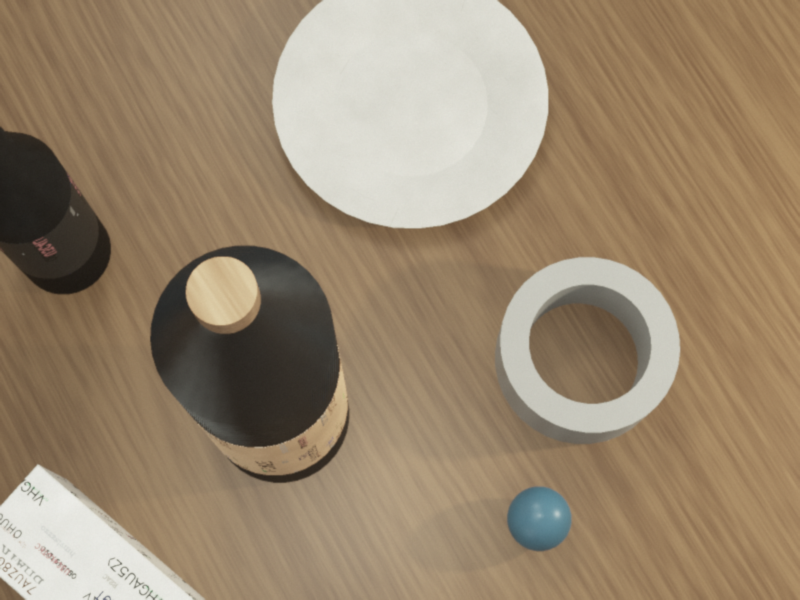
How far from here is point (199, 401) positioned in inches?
24.71

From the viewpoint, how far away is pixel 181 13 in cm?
94.1

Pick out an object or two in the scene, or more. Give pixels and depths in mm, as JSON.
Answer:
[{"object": "ball", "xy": [539, 518], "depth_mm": 815}]

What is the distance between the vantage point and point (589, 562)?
847mm

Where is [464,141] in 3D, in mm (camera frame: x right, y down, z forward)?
(44, -108, 914)

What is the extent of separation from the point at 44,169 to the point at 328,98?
236 mm

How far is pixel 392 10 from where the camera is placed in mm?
931

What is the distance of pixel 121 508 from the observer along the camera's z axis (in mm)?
855

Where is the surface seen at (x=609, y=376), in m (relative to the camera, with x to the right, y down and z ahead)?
(0.137, 0.050, 0.877)

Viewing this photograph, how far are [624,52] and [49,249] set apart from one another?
41.3 centimetres

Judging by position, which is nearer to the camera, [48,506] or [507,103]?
[48,506]

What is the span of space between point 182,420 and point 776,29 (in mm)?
488

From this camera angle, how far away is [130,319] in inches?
34.88

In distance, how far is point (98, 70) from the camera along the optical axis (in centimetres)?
93.0

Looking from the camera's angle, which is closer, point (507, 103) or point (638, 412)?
point (638, 412)

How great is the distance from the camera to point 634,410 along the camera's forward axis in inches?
32.41

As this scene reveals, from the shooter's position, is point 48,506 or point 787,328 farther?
point 787,328

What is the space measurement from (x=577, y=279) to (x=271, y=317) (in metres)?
0.298
